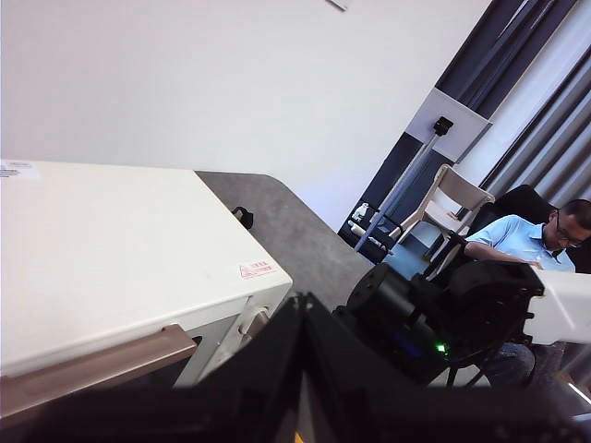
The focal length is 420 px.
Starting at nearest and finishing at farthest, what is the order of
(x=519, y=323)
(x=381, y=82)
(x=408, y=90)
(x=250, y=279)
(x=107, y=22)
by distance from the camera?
1. (x=519, y=323)
2. (x=250, y=279)
3. (x=107, y=22)
4. (x=381, y=82)
5. (x=408, y=90)

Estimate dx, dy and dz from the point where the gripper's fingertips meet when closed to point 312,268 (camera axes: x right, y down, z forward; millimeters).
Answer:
(20, 68, 767)

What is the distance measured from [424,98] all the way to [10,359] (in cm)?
151.3

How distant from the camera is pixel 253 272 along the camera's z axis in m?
0.407

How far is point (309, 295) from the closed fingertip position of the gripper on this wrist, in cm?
1.6

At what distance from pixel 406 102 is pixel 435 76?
138 mm

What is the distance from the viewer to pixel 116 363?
273 millimetres

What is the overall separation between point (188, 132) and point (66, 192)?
0.557 meters

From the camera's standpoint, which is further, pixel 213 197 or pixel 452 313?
pixel 213 197

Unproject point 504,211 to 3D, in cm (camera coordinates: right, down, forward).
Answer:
(104.6, -5.4, 218.3)

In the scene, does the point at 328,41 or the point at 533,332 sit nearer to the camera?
the point at 533,332

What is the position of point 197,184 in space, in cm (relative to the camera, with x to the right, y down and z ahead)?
(-12.4, -4.5, 49.1)

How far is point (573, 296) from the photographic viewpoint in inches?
13.11

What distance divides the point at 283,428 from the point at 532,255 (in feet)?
6.904

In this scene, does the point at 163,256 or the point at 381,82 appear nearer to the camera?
the point at 163,256

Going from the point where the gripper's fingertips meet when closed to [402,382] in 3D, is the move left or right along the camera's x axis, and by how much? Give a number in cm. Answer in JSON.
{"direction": "right", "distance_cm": 1.8}

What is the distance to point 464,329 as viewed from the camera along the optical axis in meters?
0.351

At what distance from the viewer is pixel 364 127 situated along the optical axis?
1.372 m

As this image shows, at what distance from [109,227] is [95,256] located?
40mm

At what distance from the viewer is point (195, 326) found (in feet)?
1.159

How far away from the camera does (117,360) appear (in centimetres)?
27.4

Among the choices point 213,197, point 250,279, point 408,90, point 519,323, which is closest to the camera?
point 519,323

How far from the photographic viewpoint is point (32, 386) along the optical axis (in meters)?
0.238

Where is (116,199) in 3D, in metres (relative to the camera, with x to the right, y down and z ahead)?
(-0.171, -0.021, 0.388)

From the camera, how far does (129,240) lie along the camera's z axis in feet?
1.161

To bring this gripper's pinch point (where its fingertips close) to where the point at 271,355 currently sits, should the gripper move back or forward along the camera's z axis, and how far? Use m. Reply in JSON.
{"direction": "back", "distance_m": 0.033}

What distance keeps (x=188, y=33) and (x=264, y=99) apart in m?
0.262
